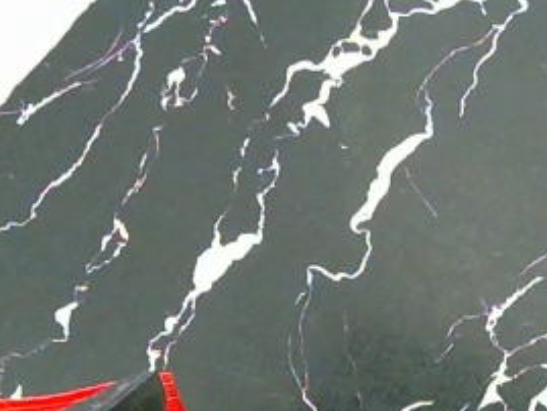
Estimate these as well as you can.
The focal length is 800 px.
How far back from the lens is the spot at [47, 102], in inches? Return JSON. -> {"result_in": 12.7}
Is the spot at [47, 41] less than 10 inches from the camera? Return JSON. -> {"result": false}
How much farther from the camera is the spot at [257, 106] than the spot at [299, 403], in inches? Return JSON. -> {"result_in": 2.7}
